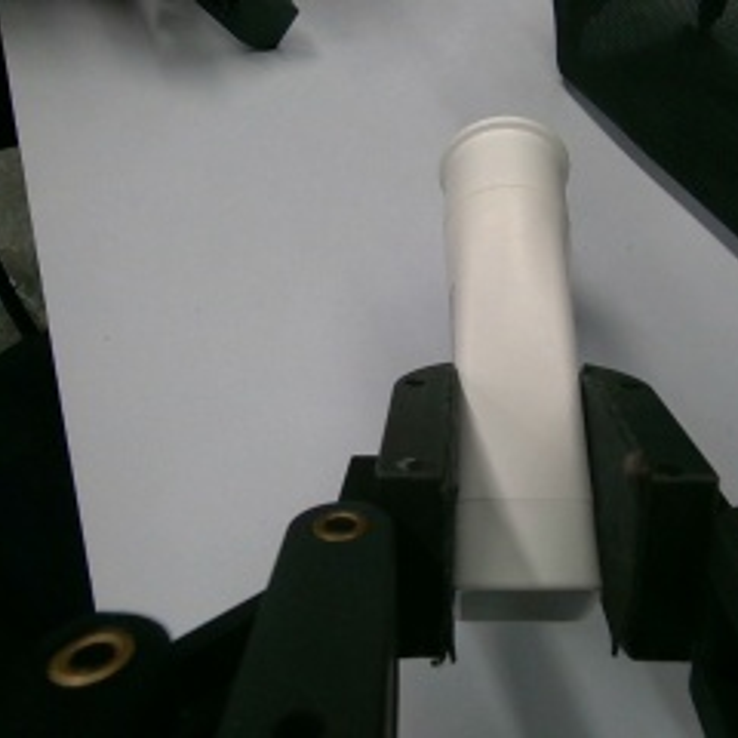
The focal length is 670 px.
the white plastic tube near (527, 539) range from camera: 8 cm
